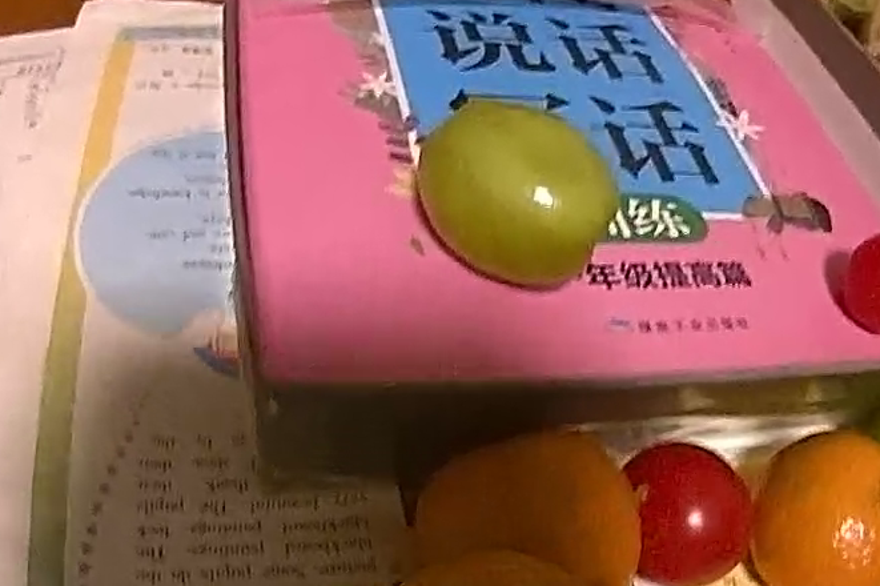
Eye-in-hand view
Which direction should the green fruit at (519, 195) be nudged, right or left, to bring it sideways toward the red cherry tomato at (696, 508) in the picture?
right

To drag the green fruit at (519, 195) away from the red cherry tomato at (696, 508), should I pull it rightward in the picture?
no

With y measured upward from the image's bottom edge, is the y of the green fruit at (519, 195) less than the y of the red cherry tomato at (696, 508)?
no

